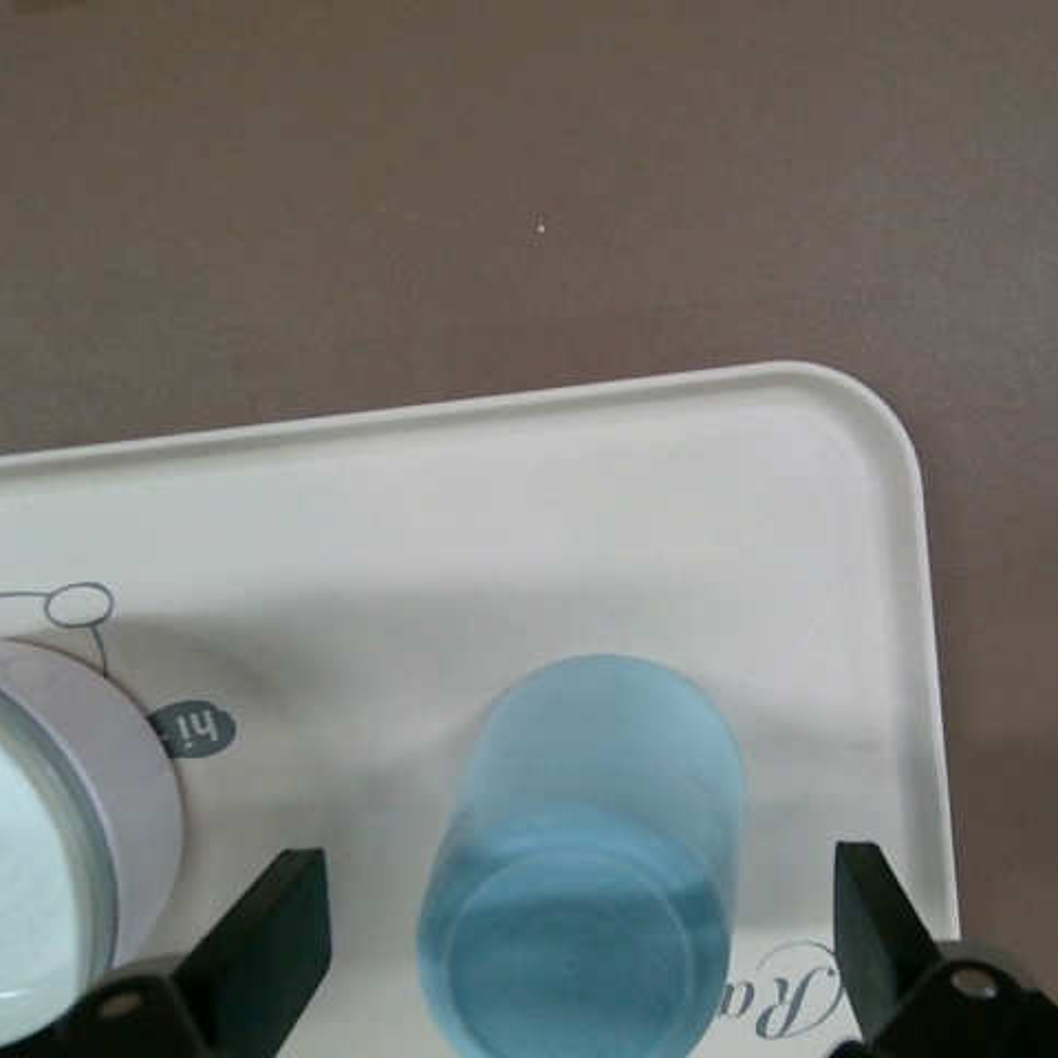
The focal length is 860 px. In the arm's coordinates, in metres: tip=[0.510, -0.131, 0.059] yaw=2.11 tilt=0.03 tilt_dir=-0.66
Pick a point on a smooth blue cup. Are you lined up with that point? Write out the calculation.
Smooth blue cup: at (580, 891)
Spot straight below the gripper: (585, 861)
Offset right in the image ≈ 0.001 m
Offset up in the image ≈ 0.008 m, ignoring height (the point only appears below the landing spot because of the viewpoint)
Image right, in the arm's axes = (cos(yaw), sin(yaw)) = (cos(2.11), sin(2.11)) = (-0.513, 0.858)
Image up, in the arm's axes = (-sin(yaw), cos(yaw)) = (-0.858, -0.513)
Move = offset right · image right + offset up · image up = 0.001 · (-0.513, 0.858) + 0.008 · (-0.858, -0.513) = (-0.007, -0.003) m
Goal = tip + move = (0.510, -0.131) + (-0.007, -0.003) = (0.503, -0.134) m
Distance to move = √((-0.007)² + (-0.003)²) = 0.008 m
Lined up (within 0.02 m)? 0.008 < 0.02, so yes
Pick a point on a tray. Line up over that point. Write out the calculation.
Tray: at (316, 594)
Spot straight below the gripper: (585, 861)
Offset right in the image ≈ -0.078 m
Offset up in the image ≈ 0.042 m
Image right, in the arm's axes = (cos(yaw), sin(yaw)) = (cos(2.11), sin(2.11)) = (-0.513, 0.858)
Image up, in the arm's axes = (-sin(yaw), cos(yaw)) = (-0.858, -0.513)
Move = offset right · image right + offset up · image up = -0.078 · (-0.513, 0.858) + 0.042 · (-0.858, -0.513) = (0.004, -0.088) m
Goal = tip + move = (0.510, -0.131) + (0.004, -0.088) = (0.514, -0.219) m
Distance to move = √(0.004² + (-0.088)²) = 0.088 m
Lined up before moving (within 0.02 m)? 0.088 ≥ 0.02, so no
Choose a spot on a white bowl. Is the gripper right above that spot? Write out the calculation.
White bowl: at (51, 783)
Spot straight below the gripper: (585, 861)
Offset right in the image ≈ -0.114 m
Offset up in the image ≈ 0.011 m
Image right, in the arm's axes = (cos(yaw), sin(yaw)) = (cos(2.11), sin(2.11)) = (-0.513, 0.858)
Image up, in the arm's axes = (-sin(yaw), cos(yaw)) = (-0.858, -0.513)
Move = offset right · image right + offset up · image up = -0.114 · (-0.513, 0.858) + 0.011 · (-0.858, -0.513) = (0.049, -0.103) m
Goal = tip + move = (0.510, -0.131) + (0.049, -0.103) = (0.559, -0.234) m
Distance to move = √(0.049² + (-0.103)²) = 0.114 m
Lined up (within 0.02 m)? 0.114 ≥ 0.02, so no
